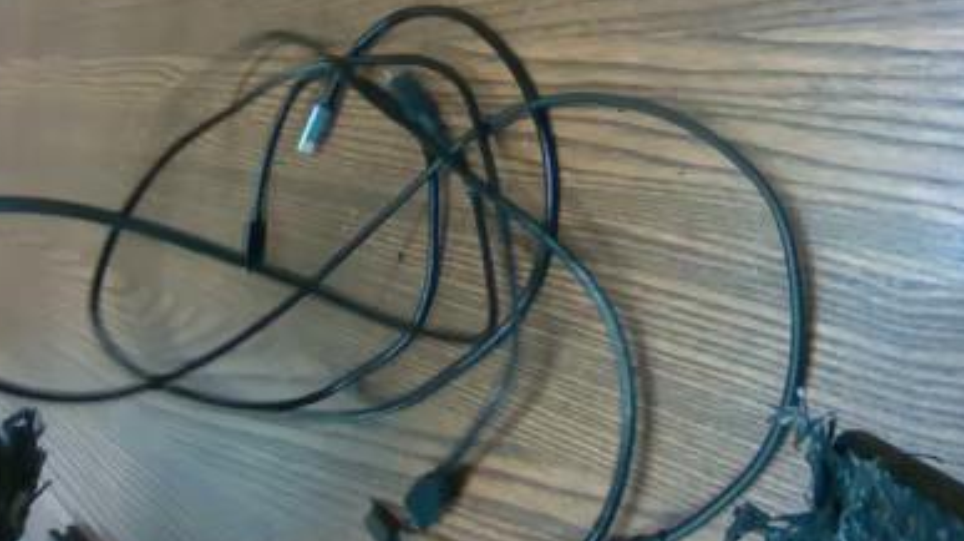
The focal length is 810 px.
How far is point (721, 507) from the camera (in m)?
0.263
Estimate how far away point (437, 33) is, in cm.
37.4
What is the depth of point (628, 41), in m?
0.301
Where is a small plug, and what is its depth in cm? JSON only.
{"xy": [434, 489], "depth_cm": 34.4}
